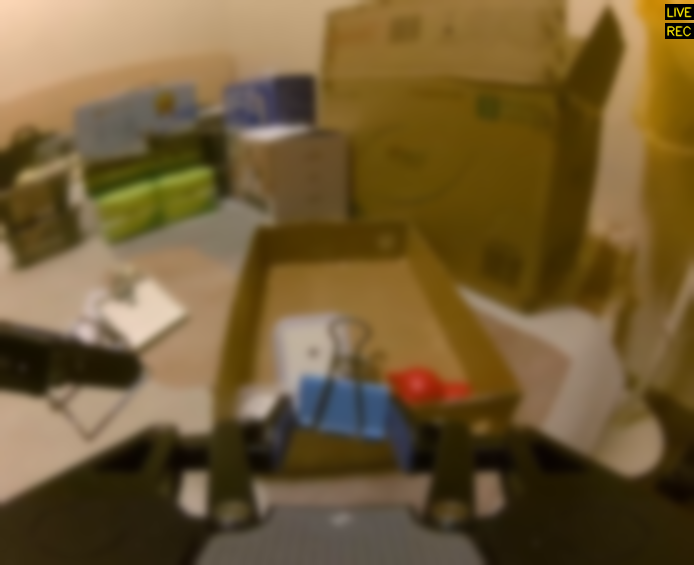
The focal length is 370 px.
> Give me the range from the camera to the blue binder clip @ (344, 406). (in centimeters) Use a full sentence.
The blue binder clip @ (344, 406) is at a depth of 13.4 centimeters.
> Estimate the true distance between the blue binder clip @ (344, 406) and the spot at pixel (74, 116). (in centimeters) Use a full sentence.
The spot at pixel (74, 116) lies at a distance from the blue binder clip @ (344, 406) of about 77.1 centimeters.
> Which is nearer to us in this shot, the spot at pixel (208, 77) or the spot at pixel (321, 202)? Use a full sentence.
Between the spot at pixel (208, 77) and the spot at pixel (321, 202), the one more in the foreground is the spot at pixel (321, 202).
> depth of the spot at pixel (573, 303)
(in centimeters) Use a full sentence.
From the viewpoint of this photo, the spot at pixel (573, 303) is 44.6 centimeters away.
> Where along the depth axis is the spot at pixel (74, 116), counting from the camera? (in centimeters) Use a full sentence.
From the look of it, the spot at pixel (74, 116) is 53.4 centimeters from the camera.
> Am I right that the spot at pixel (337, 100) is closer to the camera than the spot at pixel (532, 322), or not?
No
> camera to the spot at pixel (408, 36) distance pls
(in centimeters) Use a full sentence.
From where the picture was taken, the spot at pixel (408, 36) is about 41.3 centimeters away.
